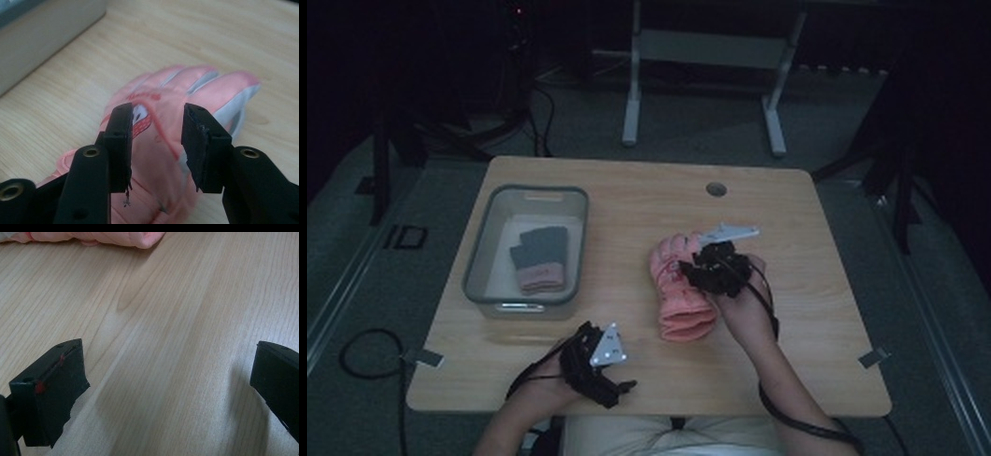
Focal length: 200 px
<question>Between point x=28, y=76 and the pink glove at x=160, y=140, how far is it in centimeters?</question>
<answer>20.3</answer>
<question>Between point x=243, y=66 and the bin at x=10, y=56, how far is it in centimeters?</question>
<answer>28.7</answer>
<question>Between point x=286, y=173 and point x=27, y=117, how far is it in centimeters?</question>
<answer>28.2</answer>
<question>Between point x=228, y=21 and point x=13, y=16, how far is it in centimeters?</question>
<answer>29.5</answer>
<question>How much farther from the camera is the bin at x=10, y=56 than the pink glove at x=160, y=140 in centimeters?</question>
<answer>5.7</answer>
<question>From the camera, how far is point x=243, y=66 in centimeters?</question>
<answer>27.9</answer>
